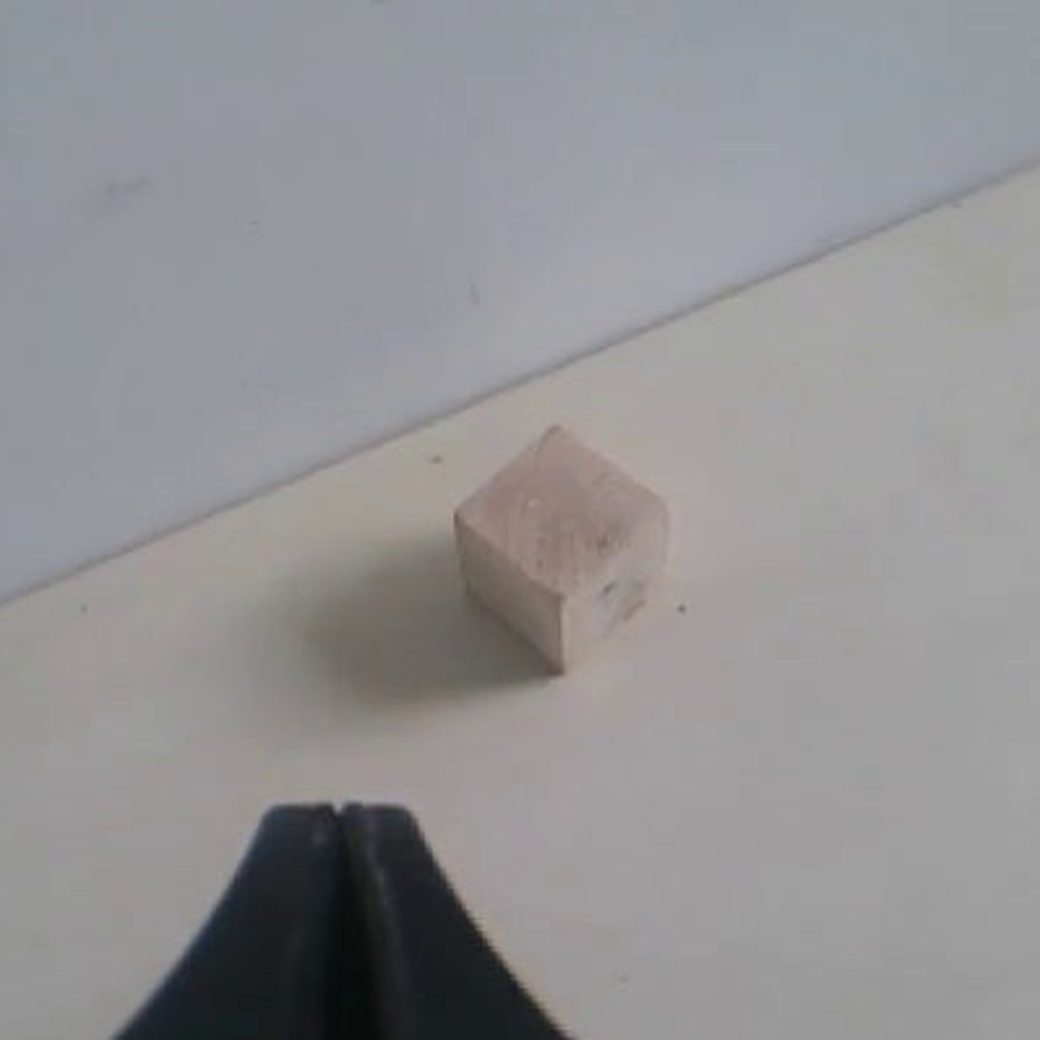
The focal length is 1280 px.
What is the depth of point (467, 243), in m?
0.34
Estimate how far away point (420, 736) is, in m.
0.34
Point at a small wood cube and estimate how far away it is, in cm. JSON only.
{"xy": [564, 533], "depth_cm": 32.2}
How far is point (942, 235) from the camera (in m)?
0.40
